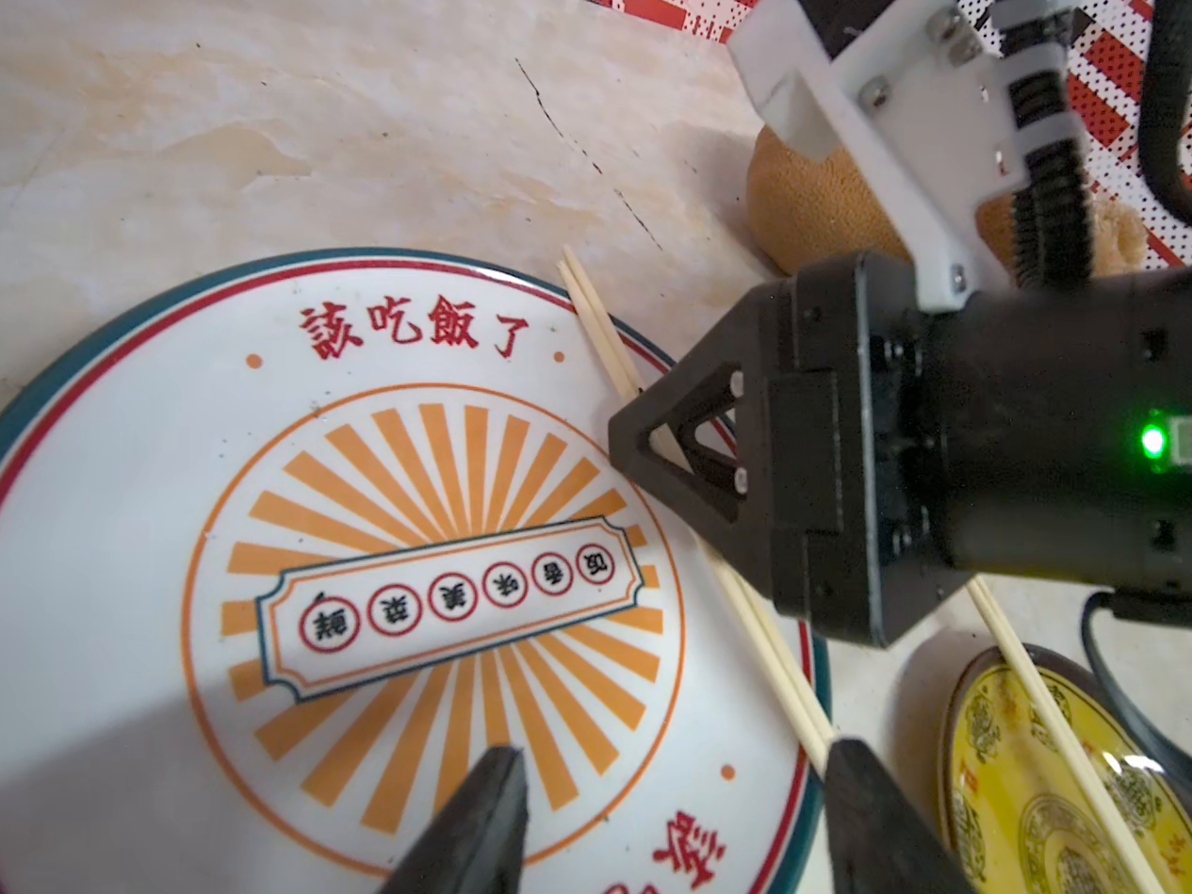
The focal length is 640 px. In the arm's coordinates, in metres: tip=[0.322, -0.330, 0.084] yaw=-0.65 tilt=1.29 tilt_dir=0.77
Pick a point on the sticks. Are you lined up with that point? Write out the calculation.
Sticks: at (601, 316)
Spot straight below the gripper: (529, 873)
Offset right in the picture ≈ -0.008 m, after correcting for the viewing angle (in raw pixels, the point is right of the landing spot)
Offset up in the picture ≈ 0.149 m
Picture right, in the arm's axes = (cos(yaw), sin(yaw)) = (cos(-0.65), sin(-0.65)) = (0.796, -0.605)
Picture up, in the arm's axes = (-sin(yaw), cos(yaw)) = (0.605, 0.796)
Move = offset right · picture right + offset up · picture up = -0.008 · (0.796, -0.605) + 0.149 · (0.605, 0.796) = (0.084, 0.123) m
Target = tip + move = (0.322, -0.330) + (0.084, 0.123) = (0.406, -0.207) m
Length of the move = √(0.084² + 0.123²) = 0.149 m
Lined up (within 0.02 m)? 0.149 ≥ 0.02, so no
